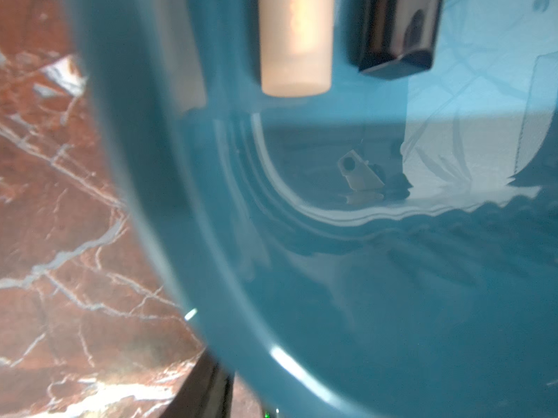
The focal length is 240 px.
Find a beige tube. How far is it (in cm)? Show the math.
Pixel: (295, 19)
Edges: (260, 47), (332, 47)
Size in the image = 332 − 260 = 72 px
Physical size ≈ 1.9 cm
Depth = focal length × physical size ÷ size in the image = 240 × 1.9 ÷ 72 = 6.3 cm
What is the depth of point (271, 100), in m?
0.076
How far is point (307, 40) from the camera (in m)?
0.061
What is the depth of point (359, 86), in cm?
7.9
